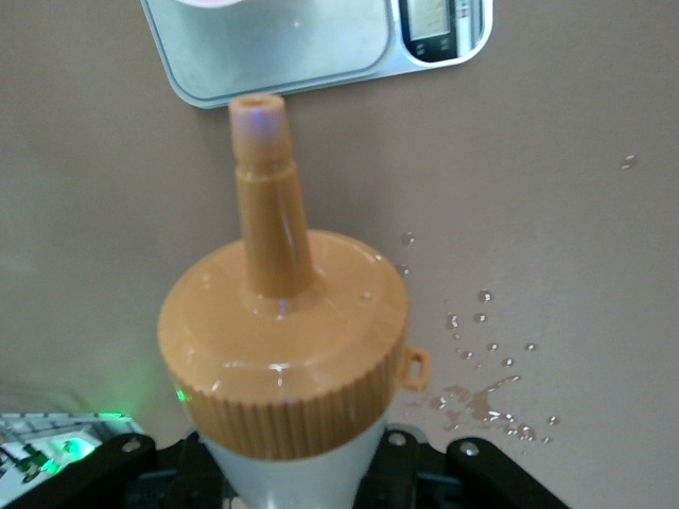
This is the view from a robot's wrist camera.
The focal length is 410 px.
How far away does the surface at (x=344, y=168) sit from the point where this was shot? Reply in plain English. The distance between the camera and the surface at (x=344, y=168) comes out to 31.3 cm.
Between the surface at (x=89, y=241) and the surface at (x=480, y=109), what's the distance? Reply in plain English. Straight-line distance, the surface at (x=89, y=241) to the surface at (x=480, y=109): 35.8 cm.
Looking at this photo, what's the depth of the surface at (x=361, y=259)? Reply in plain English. Measured from the camera, the surface at (x=361, y=259) is 11.4 cm away.
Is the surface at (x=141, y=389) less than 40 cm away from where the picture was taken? no
